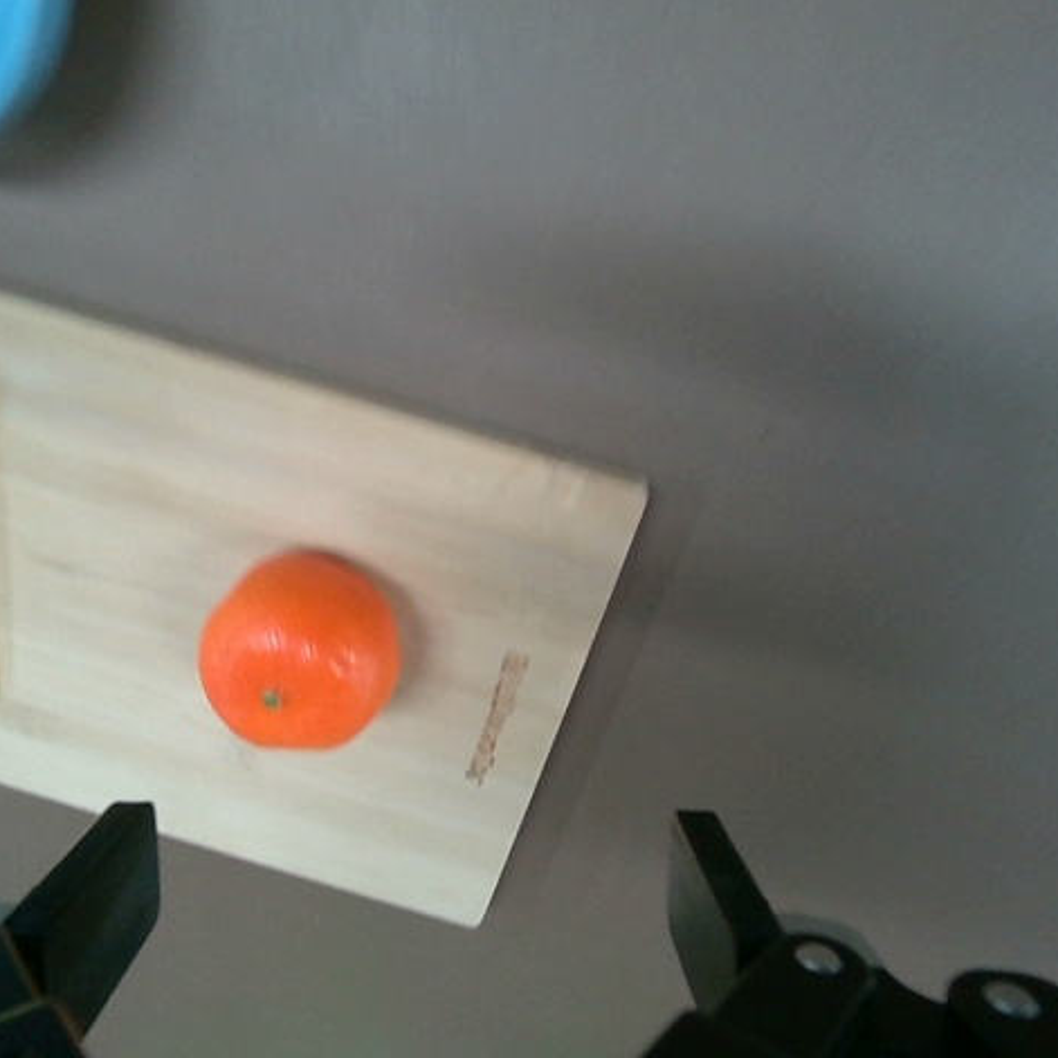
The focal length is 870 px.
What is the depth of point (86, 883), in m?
0.124
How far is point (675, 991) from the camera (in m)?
0.441
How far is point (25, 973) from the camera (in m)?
0.106
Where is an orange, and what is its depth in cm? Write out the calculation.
Pixel: (299, 654)
Endpoints: (230, 726), (374, 582)
Apparent span = √((374 - 230)² + (726 - 582)²) = 204 px
Actual span ≈ 7.6 cm
Distance from the camera = focal length · actual span / apparent span = 870 · 7.6 / 204 = 32.4 cm
